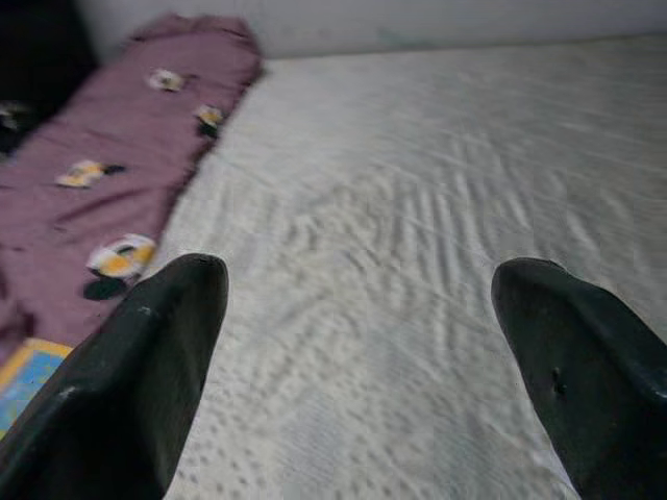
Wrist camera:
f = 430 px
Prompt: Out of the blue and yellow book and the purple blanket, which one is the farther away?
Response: the purple blanket

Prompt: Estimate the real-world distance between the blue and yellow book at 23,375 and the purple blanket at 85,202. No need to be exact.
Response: around 15 in

